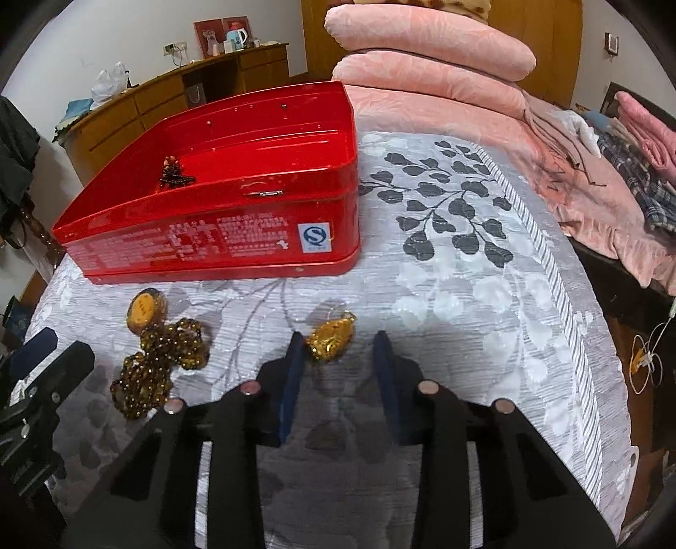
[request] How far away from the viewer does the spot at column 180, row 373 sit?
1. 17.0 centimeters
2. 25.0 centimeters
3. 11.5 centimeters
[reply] 3
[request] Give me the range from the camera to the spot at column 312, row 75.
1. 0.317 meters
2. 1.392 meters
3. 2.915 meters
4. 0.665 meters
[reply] 3
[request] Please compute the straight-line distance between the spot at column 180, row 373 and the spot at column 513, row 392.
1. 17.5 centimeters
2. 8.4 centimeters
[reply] 1
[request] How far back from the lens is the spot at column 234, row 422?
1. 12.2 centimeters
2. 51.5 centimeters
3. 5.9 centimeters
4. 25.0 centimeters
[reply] 3
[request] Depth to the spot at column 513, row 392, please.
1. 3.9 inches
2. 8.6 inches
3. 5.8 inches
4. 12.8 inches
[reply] 1
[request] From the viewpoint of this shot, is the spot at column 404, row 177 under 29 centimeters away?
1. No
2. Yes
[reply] 2
